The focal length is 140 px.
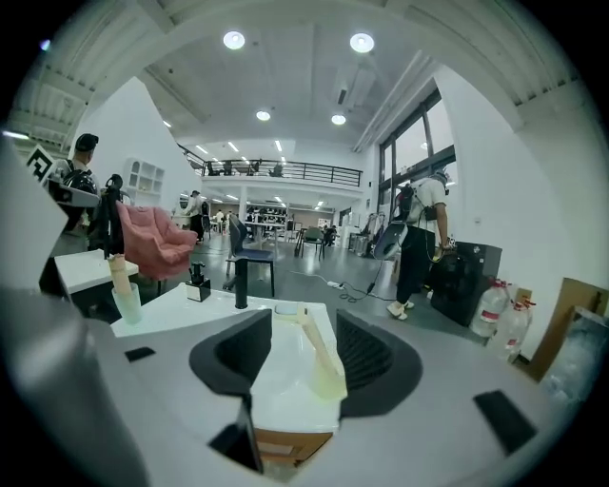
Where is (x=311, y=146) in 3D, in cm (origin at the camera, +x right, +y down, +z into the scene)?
(34.5, -429.0, 579.7)

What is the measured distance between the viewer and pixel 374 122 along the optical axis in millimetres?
3610

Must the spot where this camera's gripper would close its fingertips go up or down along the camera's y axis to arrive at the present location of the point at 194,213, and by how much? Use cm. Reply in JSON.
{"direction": "up", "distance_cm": 84.3}

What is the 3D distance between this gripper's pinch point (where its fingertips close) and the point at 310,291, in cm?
164.6

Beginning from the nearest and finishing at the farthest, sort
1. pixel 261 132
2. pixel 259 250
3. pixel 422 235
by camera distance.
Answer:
pixel 422 235, pixel 259 250, pixel 261 132

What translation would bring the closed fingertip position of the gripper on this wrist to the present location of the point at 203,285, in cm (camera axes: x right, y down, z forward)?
(-34.7, 10.3, 32.4)

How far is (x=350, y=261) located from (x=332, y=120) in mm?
4836

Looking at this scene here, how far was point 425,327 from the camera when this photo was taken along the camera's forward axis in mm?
980

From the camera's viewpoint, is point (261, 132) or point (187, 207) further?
point (261, 132)

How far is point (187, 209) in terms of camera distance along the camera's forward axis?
11.378ft

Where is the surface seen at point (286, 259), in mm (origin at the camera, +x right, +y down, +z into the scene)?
(-378, 392, 3123)

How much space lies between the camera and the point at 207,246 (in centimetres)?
339.1

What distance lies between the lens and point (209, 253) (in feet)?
9.065

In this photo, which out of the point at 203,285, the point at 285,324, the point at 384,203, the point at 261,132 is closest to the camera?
the point at 285,324

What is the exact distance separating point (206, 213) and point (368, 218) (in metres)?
5.268

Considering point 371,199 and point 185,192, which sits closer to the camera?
point 185,192

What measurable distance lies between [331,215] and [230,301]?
6926mm

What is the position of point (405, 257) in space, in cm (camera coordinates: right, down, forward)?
(98.1, 15.3, 120.7)

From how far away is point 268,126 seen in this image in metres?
5.190

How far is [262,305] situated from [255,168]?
6971mm

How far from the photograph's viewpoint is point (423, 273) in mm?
1105

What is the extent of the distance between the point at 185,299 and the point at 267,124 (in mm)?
7136

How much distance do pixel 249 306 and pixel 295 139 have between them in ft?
23.413

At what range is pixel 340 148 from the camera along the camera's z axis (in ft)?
18.808

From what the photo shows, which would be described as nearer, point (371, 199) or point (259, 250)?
point (259, 250)

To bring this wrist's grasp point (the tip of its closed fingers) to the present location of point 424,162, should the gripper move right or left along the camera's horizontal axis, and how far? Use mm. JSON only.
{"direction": "right", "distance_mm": 2832}

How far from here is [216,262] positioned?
229.8 centimetres
